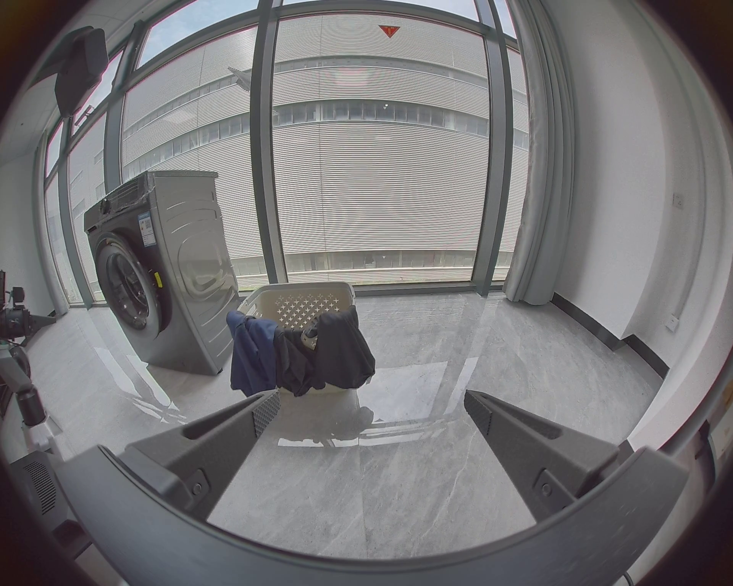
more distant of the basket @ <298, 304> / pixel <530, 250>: Pixel <530, 250>.
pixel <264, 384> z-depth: 21.2 inches.
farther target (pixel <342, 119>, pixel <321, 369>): Pixel <342, 119>.
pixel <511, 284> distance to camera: 48.6 inches.
